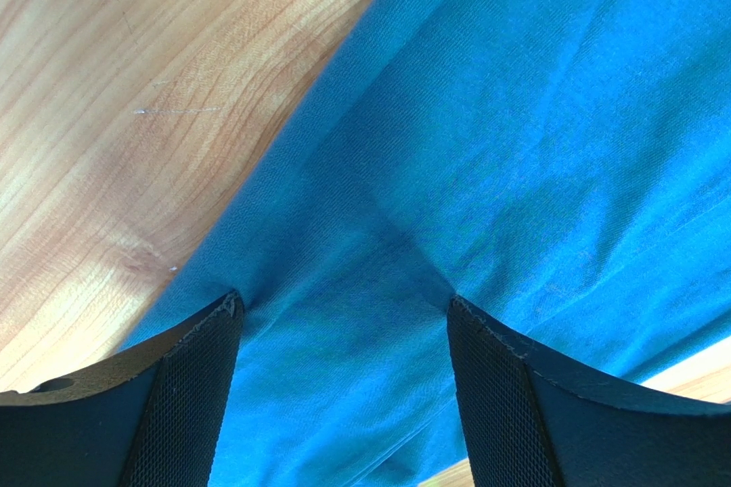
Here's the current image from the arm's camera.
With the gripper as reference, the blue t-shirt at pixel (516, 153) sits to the right.
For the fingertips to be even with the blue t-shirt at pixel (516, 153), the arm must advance 1.9cm.
